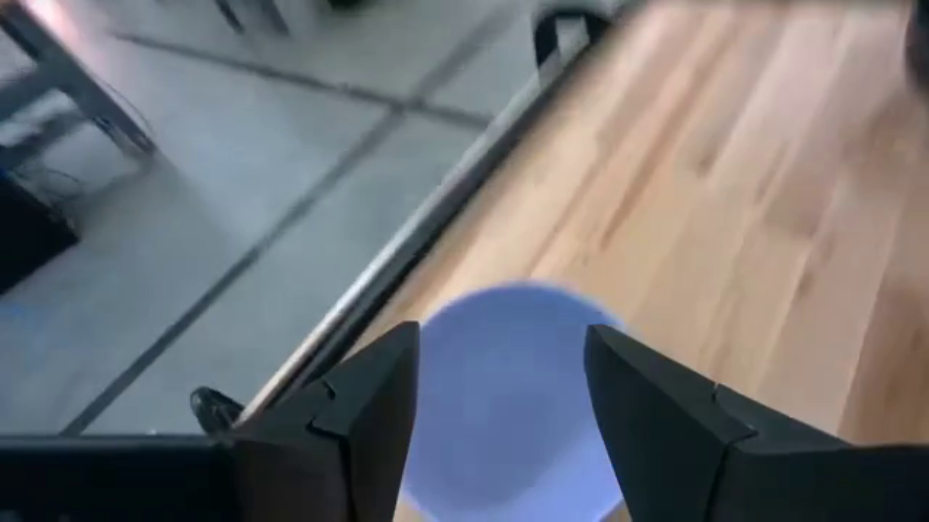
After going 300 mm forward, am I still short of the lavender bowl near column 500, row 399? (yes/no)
No.

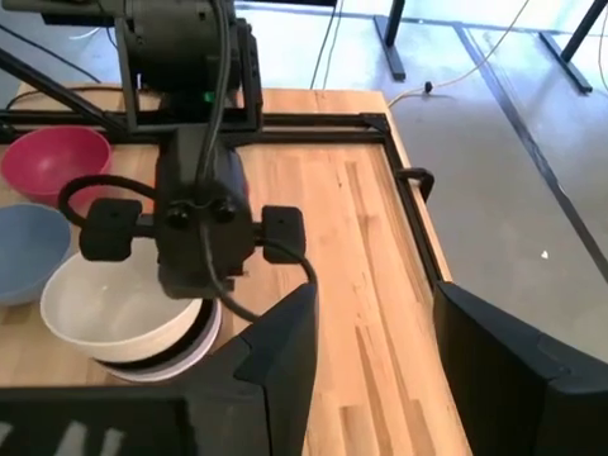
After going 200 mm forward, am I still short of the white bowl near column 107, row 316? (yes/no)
Yes.

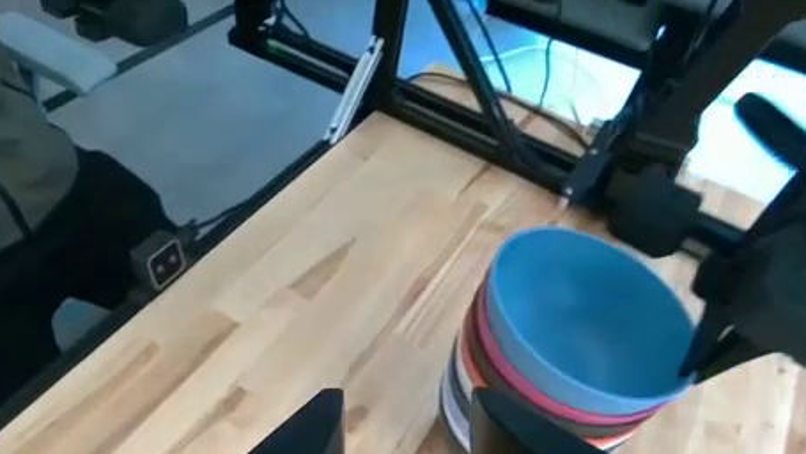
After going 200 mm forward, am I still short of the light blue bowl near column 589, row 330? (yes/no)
Yes.

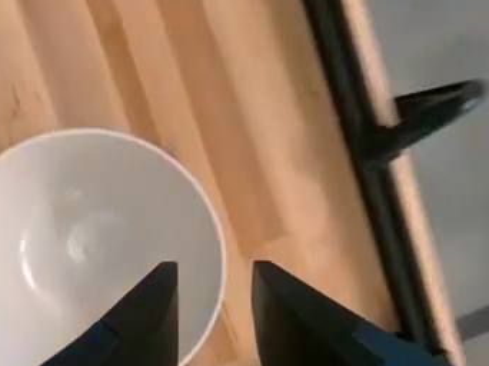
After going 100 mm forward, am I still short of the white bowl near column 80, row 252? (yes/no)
Yes.

